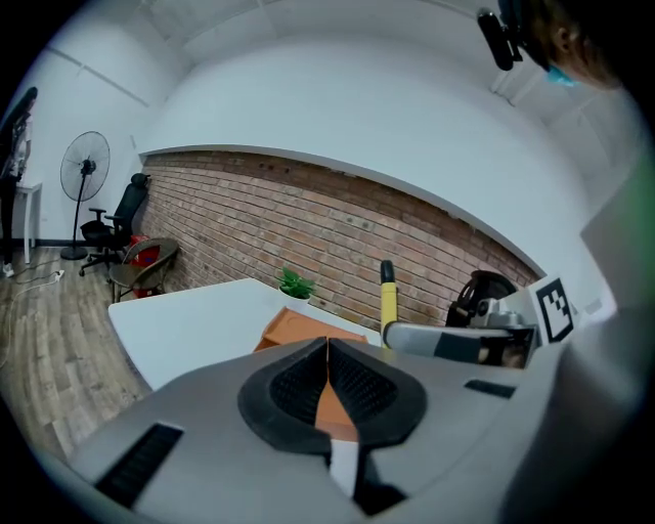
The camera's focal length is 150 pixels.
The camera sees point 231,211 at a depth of 89.3 centimetres.
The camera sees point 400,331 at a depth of 11.9 centimetres.
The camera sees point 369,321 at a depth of 78.9 centimetres.
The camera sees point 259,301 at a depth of 54.1 centimetres.
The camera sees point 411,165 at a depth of 61.3 centimetres.
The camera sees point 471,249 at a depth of 70.1 centimetres.
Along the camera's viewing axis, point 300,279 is 53.2 centimetres out.
